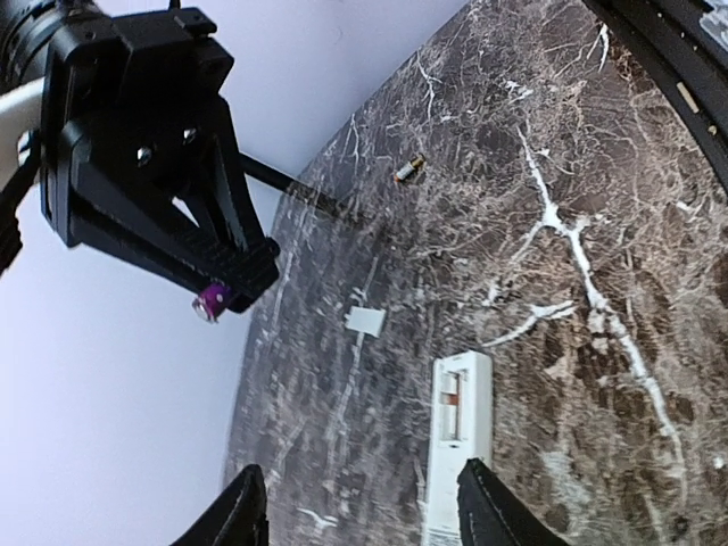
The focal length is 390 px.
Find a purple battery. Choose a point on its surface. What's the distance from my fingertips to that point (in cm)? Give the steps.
Where the fingertips would meet: pixel (364, 481), depth ≈ 9.2 cm
Purple battery: pixel (211, 304), depth ≈ 12.6 cm
Ahead = object depth − fingertip depth = 12.6 − 9.2 = 3.4 cm
Right of the fingertips ≈ -5.1 cm
Down from the fingertips ≈ -4.4 cm
Straight-line distance = √(ahead² + right² + down²) = √(3.4² + (-5.1)² + (-4.4)²) = 7.5 cm
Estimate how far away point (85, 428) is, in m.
0.51
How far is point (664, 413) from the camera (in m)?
0.14
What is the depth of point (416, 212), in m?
0.38
